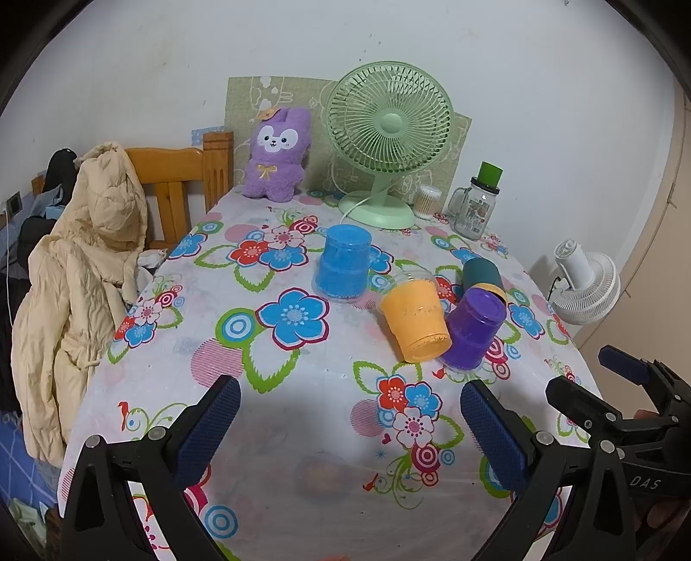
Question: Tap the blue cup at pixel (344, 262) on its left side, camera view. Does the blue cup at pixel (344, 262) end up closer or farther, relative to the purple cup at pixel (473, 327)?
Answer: Closer

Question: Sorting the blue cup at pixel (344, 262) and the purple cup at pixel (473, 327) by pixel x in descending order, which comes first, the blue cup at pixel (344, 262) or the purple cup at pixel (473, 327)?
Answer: The purple cup

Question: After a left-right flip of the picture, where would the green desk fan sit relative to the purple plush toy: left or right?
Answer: Left

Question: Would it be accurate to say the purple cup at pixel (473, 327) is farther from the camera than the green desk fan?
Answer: No

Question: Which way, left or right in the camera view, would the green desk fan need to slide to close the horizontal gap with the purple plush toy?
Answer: Left

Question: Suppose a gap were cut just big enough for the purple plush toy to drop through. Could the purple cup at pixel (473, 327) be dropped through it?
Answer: Yes

